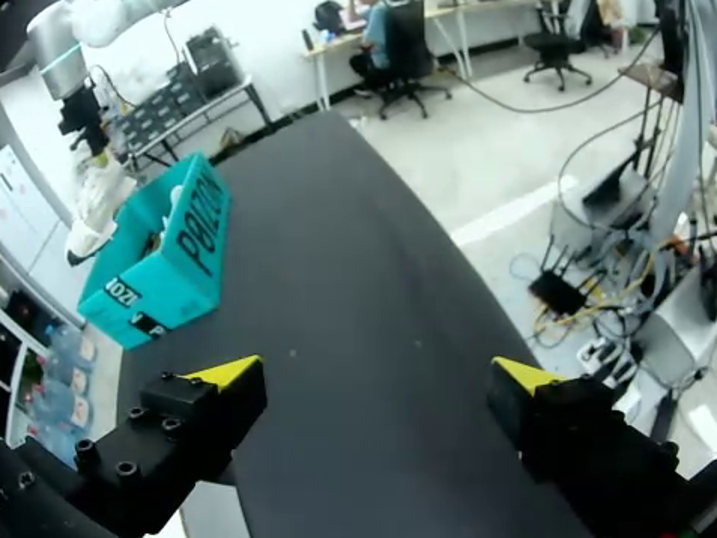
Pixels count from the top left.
The photo places pixel x=239, y=126 at a depth of 297cm.
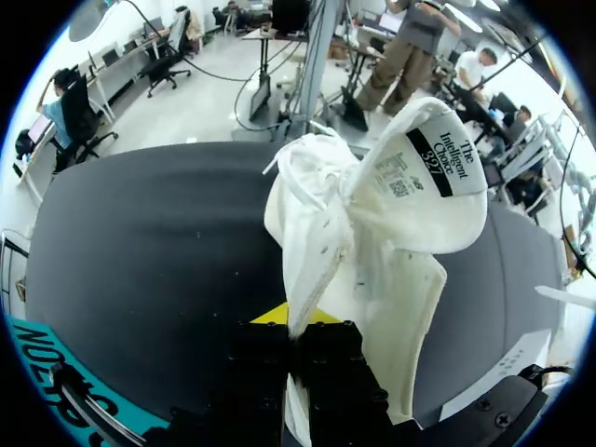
The photo places pixel x=174, y=115 at a depth of 141cm.
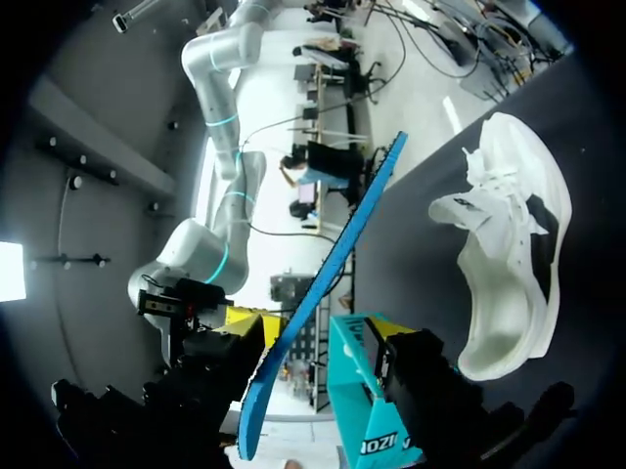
The photo places pixel x=306, y=265 at a depth of 317cm.
